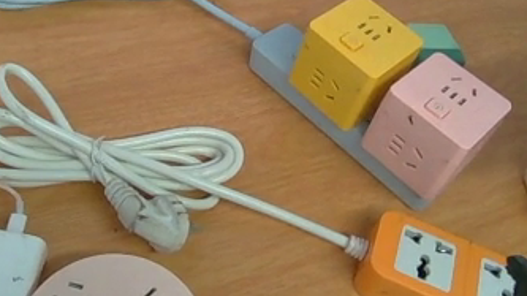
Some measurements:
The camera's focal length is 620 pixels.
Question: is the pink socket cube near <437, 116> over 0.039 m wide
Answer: yes

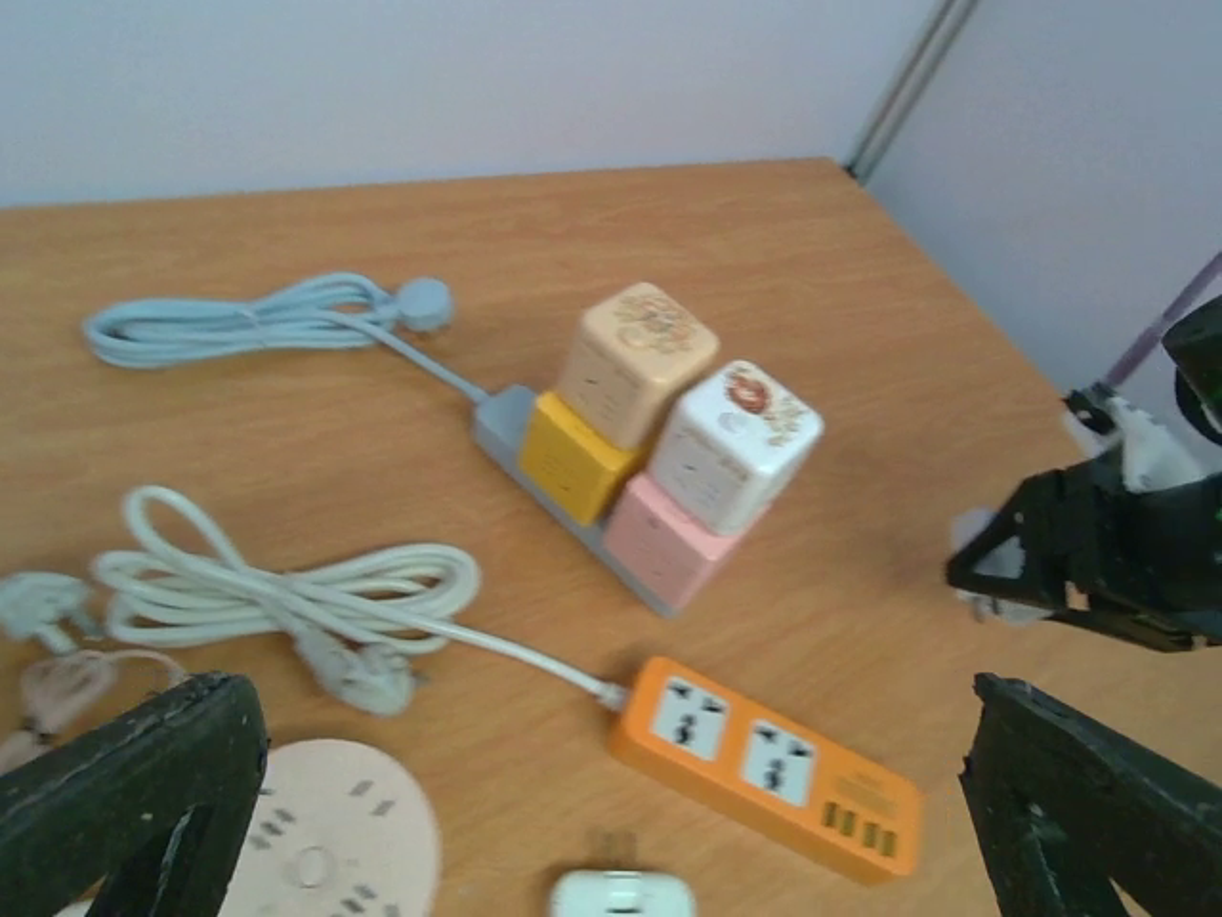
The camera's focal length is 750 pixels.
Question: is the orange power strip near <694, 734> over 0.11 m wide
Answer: no

